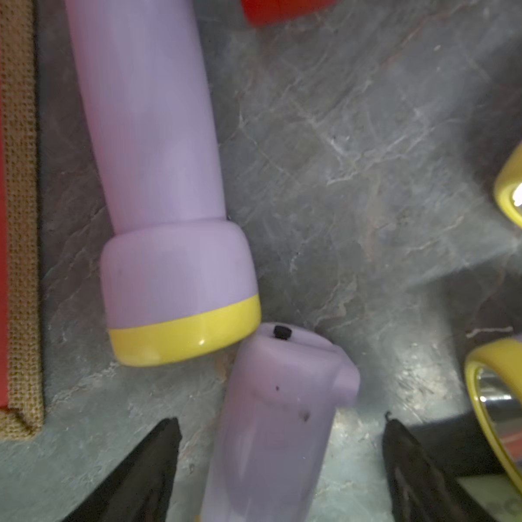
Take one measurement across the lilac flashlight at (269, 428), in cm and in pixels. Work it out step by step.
Actual span ≈ 3.5 cm
Edge pixels: (220, 416), (327, 444)
Span in pixels = √((327 − 220)² + (444 − 416)²) = 111 px
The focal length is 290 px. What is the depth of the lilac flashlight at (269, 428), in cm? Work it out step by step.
Distance from the camera = focal length × actual span ÷ span in pixels = 290 × 3.5 ÷ 111 = 9.1 cm
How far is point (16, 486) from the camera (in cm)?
14.3
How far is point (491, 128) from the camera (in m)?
0.098
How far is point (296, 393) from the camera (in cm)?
8.3
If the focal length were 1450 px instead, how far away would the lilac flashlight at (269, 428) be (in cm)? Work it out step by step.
Distance from the camera = focal length × actual span ÷ span in pixels = 1450 × 3.5 ÷ 111 = 45.7 cm
